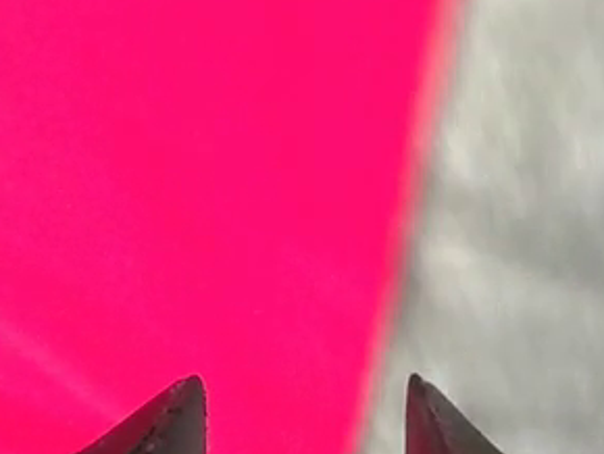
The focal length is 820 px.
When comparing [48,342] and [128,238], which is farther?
[48,342]

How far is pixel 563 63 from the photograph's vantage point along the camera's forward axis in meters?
0.172

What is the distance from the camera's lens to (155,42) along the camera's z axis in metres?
0.187

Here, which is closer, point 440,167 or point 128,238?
point 440,167

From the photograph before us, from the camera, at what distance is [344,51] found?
0.589 ft

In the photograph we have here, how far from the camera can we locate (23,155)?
207 mm

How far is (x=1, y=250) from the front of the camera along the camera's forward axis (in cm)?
22.3

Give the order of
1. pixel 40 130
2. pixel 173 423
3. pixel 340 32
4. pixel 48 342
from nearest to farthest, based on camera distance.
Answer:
pixel 173 423 → pixel 340 32 → pixel 40 130 → pixel 48 342

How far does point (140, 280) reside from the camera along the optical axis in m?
0.219

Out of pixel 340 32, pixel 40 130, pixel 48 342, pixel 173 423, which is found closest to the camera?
pixel 173 423

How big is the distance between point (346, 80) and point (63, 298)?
0.102 metres

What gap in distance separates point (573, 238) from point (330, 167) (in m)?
0.059

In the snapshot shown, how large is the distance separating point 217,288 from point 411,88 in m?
0.074

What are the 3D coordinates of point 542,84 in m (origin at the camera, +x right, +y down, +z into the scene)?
(0.051, -0.030, 0.174)

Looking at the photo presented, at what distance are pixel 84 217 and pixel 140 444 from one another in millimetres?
114

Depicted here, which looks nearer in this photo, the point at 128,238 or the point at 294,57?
the point at 294,57

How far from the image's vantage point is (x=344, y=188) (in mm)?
195

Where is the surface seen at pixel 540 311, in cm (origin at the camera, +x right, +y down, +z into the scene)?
(5.9, 2.1, 19.9)

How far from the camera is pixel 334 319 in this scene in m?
0.212

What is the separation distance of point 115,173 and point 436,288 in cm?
8.4

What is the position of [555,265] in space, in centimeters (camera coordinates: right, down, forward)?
(6.0, 0.9, 19.3)

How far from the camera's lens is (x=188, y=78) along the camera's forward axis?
0.189 m

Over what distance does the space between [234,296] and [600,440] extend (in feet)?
0.346
